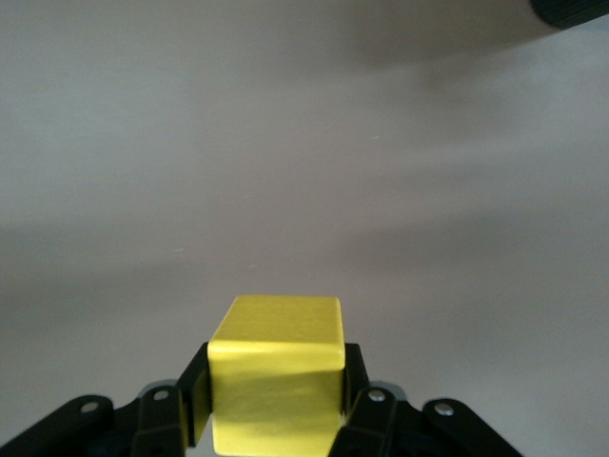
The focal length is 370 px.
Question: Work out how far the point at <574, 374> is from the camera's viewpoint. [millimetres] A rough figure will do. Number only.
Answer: 553

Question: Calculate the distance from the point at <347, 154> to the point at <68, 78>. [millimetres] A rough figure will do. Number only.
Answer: 333

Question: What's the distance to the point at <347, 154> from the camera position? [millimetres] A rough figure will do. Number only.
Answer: 453

